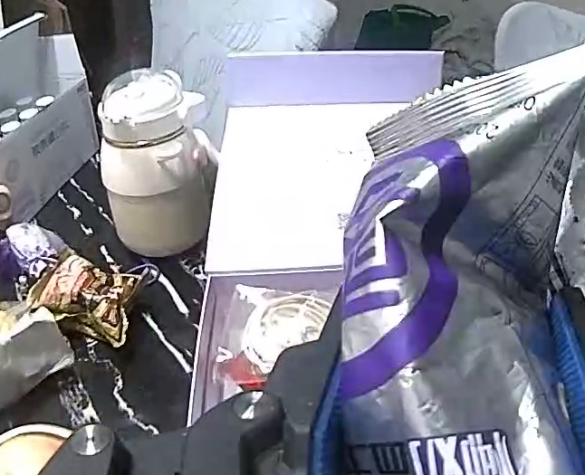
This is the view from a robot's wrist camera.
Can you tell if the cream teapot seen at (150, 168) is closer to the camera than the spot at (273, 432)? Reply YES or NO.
NO.
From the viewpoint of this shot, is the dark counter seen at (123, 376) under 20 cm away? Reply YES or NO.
NO.
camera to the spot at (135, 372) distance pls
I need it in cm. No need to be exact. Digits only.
41
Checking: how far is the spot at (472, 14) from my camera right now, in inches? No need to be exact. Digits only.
79
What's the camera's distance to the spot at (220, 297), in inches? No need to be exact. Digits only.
16
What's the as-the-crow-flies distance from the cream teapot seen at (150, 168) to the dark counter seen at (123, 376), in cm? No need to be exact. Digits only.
17
